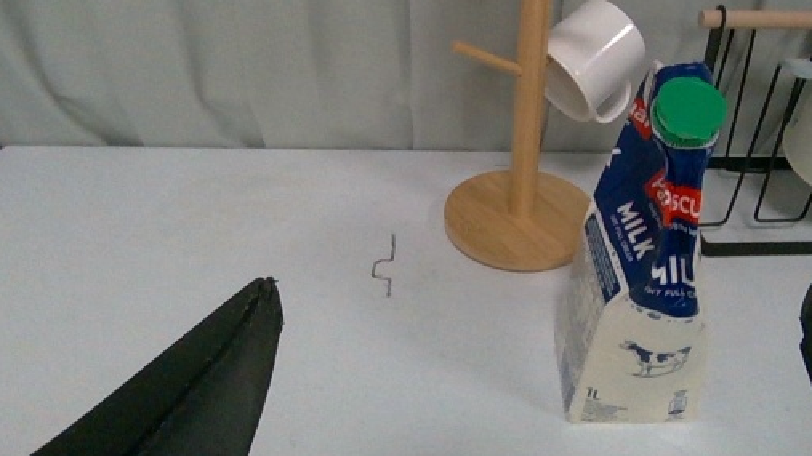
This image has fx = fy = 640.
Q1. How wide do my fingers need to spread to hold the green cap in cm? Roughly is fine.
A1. I'd put it at 3 cm.

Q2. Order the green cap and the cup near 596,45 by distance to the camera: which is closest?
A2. Pretty sure it's the green cap.

